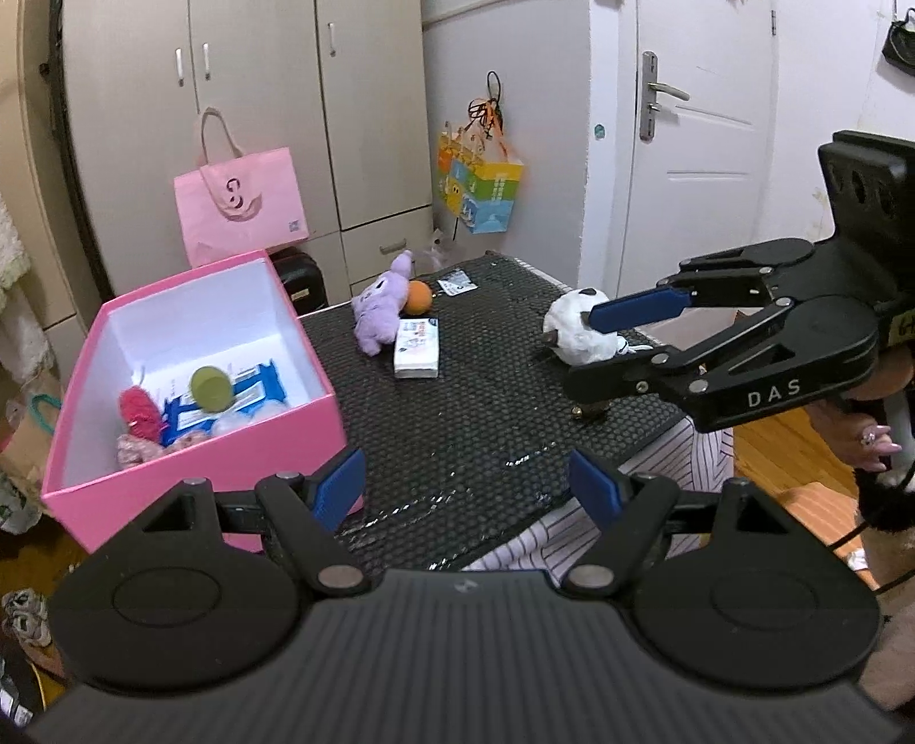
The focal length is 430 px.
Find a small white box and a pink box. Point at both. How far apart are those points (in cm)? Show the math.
Small white box: at (417, 334), depth ≈ 43.9 cm
Pink box: at (227, 313), depth ≈ 42.9 cm
Difference across the image ≈ 22.0 cm
Depth difference = 43.9 - 42.9 = 1.0 cm
Distance = √(difference across the image² + depth difference²) = √(22.0² + 1.0²) = 22.0 cm
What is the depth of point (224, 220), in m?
0.881
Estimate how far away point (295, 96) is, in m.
0.940
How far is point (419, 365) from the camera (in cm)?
40.3
